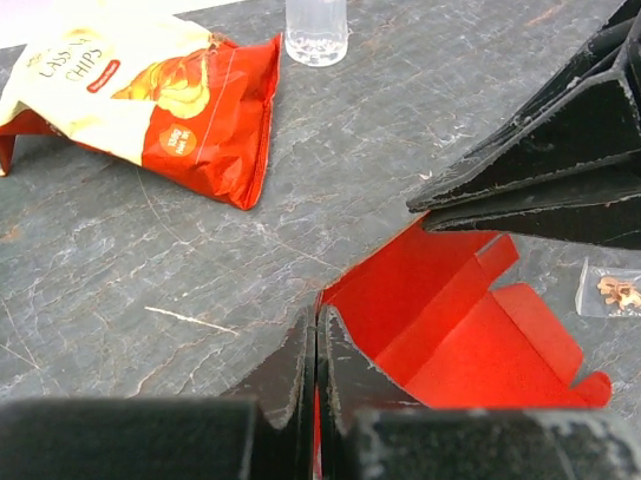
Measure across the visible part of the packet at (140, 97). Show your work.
Physical span ≈ 21.6 cm
Endpoints: (9, 79), (270, 115)
Span in pixels = √((270 − 9)² + (115 − 79)²) = 263 px
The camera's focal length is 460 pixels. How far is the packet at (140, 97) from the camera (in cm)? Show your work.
Depth = focal length × physical span / span in pixels = 460 × 21.6 / 263 = 37.8 cm
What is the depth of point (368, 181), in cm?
38.5
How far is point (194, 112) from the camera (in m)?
0.354
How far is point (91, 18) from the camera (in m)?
0.400
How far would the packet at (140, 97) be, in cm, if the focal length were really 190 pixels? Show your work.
Depth = focal length × physical span / span in pixels = 190 × 21.6 / 263 = 15.6 cm
